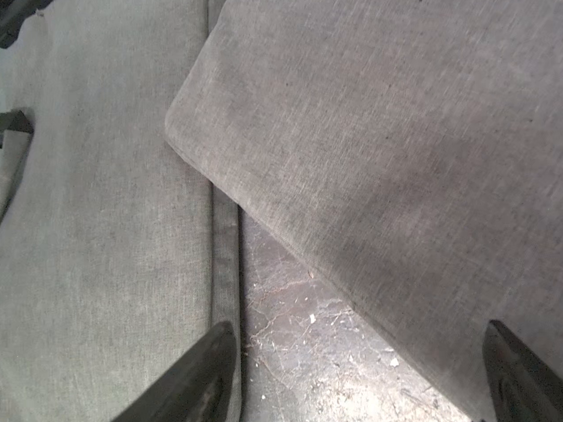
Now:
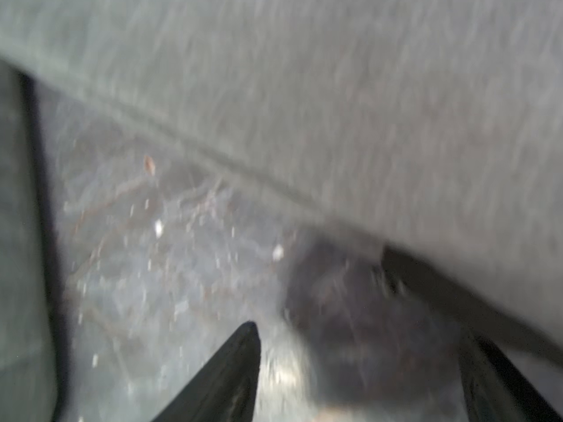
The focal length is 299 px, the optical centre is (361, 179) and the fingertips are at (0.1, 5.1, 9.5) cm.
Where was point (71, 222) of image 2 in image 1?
[257, 297]
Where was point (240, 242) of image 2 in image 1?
[367, 346]
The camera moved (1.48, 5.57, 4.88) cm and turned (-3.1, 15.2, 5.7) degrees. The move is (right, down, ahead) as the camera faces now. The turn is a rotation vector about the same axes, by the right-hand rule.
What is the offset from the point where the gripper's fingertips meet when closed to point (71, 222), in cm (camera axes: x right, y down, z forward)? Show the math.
Same point in image 1: (257, 297)
Lens distortion: small
Without the rotation = (257, 297) rotated by (3.1, -15.2, -5.7) degrees = (174, 308)
Shift in x = 174 - 71 = 103 px
Pixels from centre = 174 - 361 = -187 px
Depth = (focal length · move right - pixels from centre · move ahead) / shift = (299 · 1.48 - (-187) · 4.88) / 103 = (442.52 - (-912.56)) / 103 = 1355.08 / 103 = 13.2 cm
Right of the camera = (x - centre x) · depth / focal length = (71 - 361) · 13.2 / 299 = -12.8 cm
Down from the camera = (y - centre y) · depth / focal length = (222 - 179) · 13.2 / 299 = 1.9 cm
From the fingertips = (right, down, depth) - fingertips = (-12.8, 1.9, 13.2) - (0.1, 5.1, 9.5) = (-12.9, -3.2, 3.7) cm
Would the fingertips close on that exact spot? no
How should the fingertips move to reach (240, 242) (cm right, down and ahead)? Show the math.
Same point in image 1: (367, 346)
Lens distortion: small, but non-square pixels can throw off triangulation
Depth by eye ≈ 11.7 cm
Right of the camera ≈ -4.8 cm
Down from the camera ≈ 2.3 cm
From the fingertips = (right, down, depth) - fingertips = (-4.8, 2.3, 11.7) - (0.1, 5.1, 9.5) = (-4.9, -2.8, 2.2) cm
Would the fingertips close on that exact spot? no
